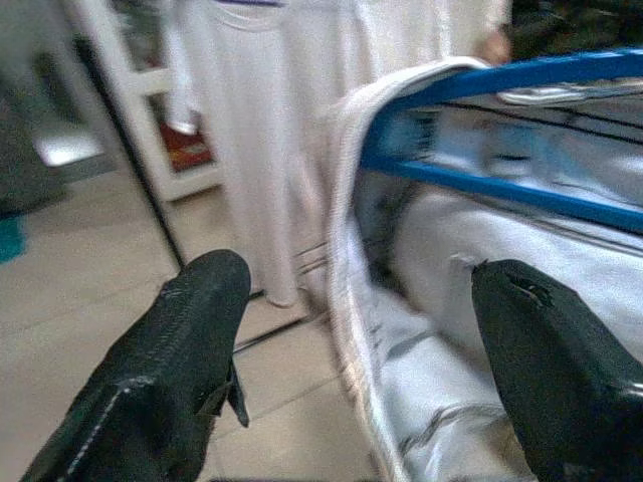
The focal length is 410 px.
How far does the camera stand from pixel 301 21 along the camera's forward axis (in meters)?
0.636

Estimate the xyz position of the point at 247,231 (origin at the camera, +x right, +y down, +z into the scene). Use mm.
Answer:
(-191, -23, 1003)

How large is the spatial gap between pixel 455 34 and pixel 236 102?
1.378 feet

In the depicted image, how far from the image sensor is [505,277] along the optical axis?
85mm

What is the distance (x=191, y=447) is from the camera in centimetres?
6.7

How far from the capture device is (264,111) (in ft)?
2.493

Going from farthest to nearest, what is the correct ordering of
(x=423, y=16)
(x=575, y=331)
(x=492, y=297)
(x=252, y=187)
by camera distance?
1. (x=252, y=187)
2. (x=423, y=16)
3. (x=492, y=297)
4. (x=575, y=331)

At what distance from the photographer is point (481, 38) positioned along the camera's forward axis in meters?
0.749

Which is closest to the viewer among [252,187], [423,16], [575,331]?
[575,331]

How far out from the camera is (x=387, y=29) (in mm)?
662

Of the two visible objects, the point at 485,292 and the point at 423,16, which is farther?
the point at 423,16

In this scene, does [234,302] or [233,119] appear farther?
[233,119]

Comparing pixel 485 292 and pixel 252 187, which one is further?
pixel 252 187

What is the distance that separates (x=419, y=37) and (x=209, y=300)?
0.725 meters

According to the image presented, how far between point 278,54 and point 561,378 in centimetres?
70.8

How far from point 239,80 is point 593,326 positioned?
0.756 meters

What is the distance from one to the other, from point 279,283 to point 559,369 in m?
1.017

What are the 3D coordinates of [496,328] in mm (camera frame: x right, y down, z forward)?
(36, 18, 85)

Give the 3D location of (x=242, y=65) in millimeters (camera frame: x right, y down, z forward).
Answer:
(-145, -305, 710)

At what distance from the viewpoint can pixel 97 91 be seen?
0.606 m

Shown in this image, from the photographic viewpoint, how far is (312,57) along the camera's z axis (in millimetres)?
672

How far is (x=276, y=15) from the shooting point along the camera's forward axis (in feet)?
2.102

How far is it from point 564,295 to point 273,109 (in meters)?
0.733
